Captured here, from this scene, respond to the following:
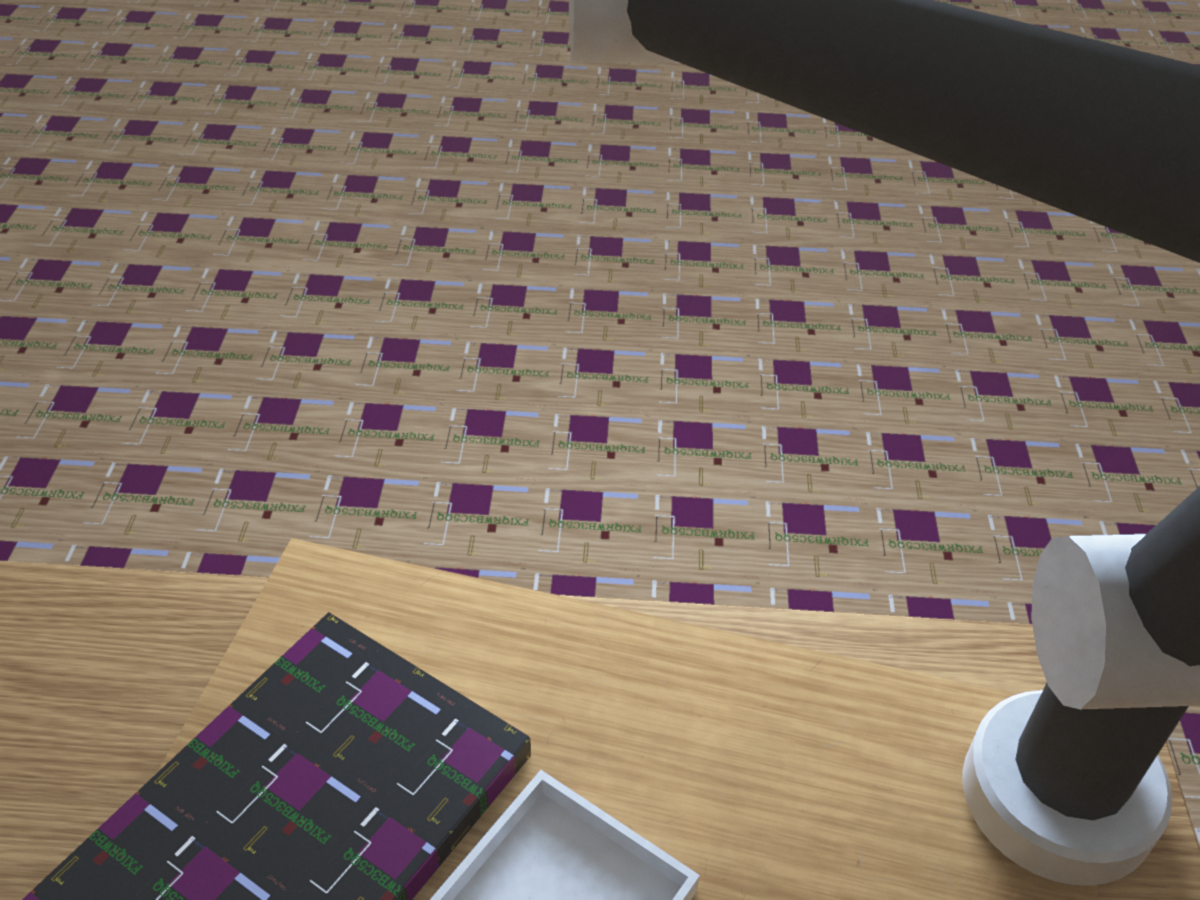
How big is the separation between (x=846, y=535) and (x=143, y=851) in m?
1.520

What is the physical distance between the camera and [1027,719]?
2.399 ft

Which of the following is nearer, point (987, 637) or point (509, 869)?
point (509, 869)

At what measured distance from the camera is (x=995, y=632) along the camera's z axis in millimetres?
821

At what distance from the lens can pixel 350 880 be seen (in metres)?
0.664

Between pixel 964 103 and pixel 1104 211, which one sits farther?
pixel 964 103

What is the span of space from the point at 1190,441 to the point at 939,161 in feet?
6.294

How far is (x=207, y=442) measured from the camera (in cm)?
216.0

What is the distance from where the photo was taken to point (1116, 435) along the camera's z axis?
7.311 ft

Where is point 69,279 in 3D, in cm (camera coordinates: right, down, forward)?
(-107.6, -34.6, 248.3)

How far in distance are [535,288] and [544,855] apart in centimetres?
189.0

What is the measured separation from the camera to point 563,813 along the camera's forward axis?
2.346ft

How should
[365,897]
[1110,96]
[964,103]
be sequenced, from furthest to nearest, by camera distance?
[365,897], [964,103], [1110,96]

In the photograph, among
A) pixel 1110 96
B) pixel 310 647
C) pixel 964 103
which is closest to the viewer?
pixel 1110 96

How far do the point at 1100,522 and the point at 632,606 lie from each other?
1494 mm

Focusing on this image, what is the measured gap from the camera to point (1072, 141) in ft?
1.515

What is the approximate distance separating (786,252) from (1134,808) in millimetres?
2018

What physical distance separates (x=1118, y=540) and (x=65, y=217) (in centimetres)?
253.5

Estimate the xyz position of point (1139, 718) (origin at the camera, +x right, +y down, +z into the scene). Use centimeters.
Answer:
(27.1, 13.5, 61.5)

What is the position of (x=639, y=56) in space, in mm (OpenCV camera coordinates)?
(24, -237, 738)

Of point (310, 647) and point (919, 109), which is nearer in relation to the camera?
point (919, 109)

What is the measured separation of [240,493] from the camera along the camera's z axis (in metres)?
2.075

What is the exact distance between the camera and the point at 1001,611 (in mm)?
1933
